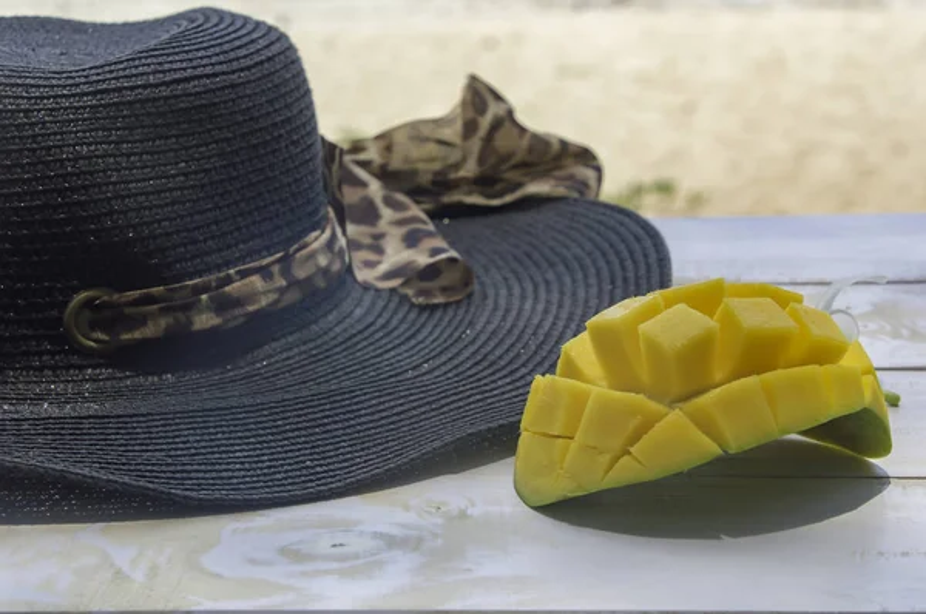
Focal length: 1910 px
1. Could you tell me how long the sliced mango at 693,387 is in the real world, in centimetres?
11.0
